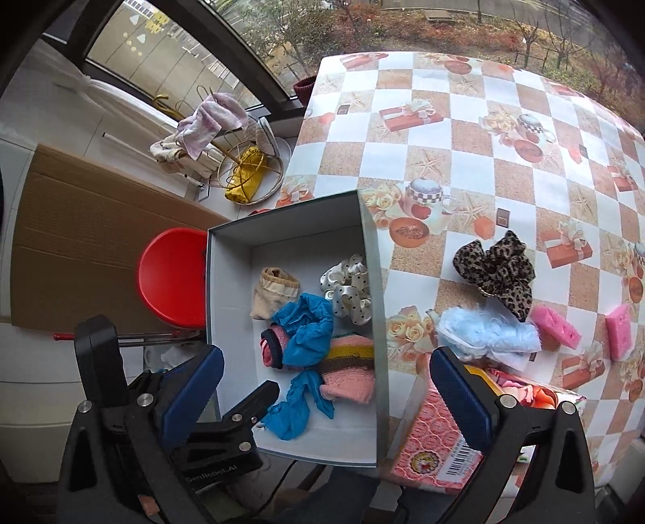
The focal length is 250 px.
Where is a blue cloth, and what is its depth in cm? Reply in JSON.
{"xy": [307, 319], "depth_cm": 28.9}
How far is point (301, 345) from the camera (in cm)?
27.1
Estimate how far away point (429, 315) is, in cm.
28.7
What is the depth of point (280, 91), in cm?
84.1
